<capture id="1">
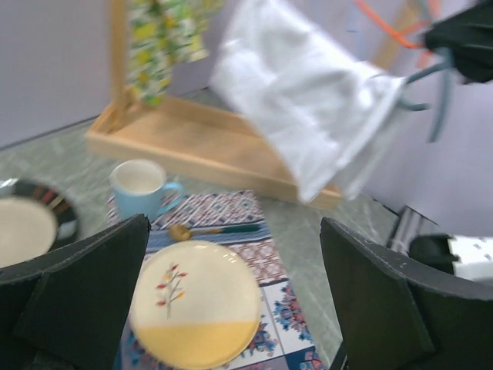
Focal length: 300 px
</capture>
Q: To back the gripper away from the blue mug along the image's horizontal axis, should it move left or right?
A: right
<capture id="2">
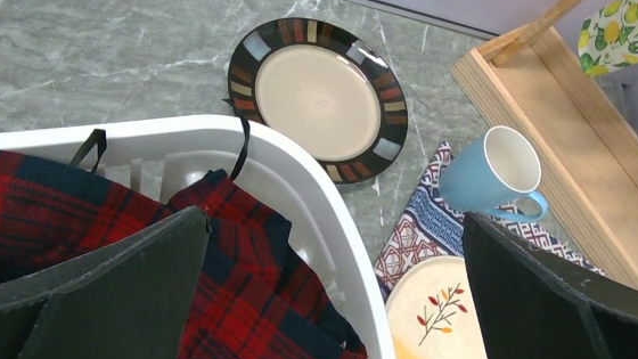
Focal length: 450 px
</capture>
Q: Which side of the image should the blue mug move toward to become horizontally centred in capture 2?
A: left
